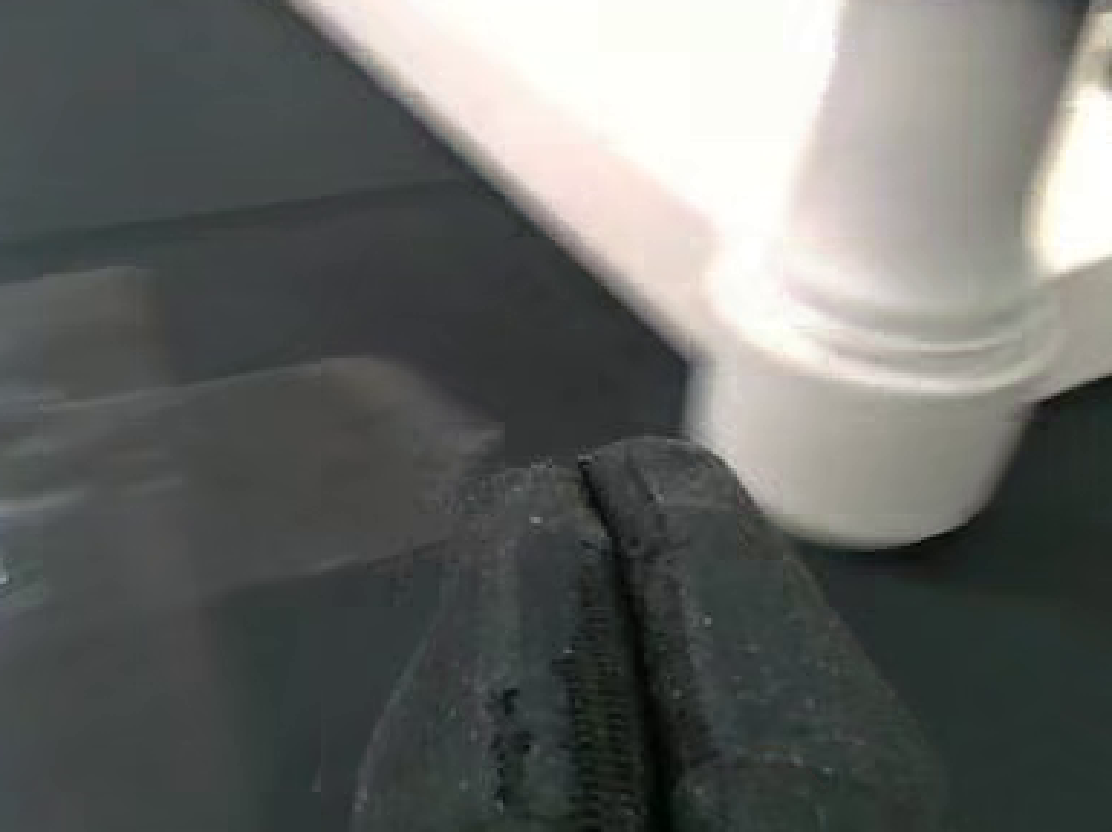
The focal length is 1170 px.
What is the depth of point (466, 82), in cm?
28.7
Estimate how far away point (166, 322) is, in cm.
22.3
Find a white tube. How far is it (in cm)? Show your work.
Location: (882, 348)
Edge pixels: (771, 236), (1041, 284)
Apparent size = √((1041 - 771)² + (284 - 236)²) = 274 px
True size ≈ 3.9 cm
Depth = focal length × true size / apparent size = 1170 × 3.9 / 274 = 16.7 cm
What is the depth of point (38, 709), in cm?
15.1
